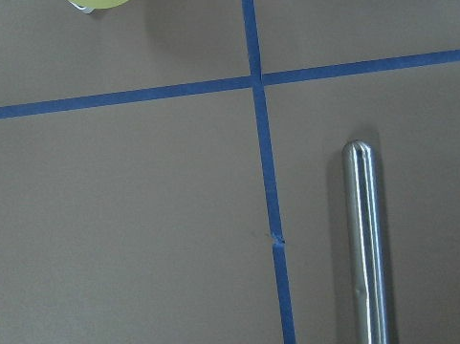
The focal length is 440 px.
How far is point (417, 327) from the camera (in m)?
0.369
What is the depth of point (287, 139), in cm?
37.1
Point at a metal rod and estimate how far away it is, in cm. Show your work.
Location: (359, 161)
Opposite edges: (350, 244), (381, 241)
Apparent span = √((381 - 350)² + (244 - 241)²) = 31 px
True span ≈ 2.4 cm
Distance = focal length × true span / apparent span = 440 × 2.4 / 31 = 34.1 cm
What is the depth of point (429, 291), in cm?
36.9
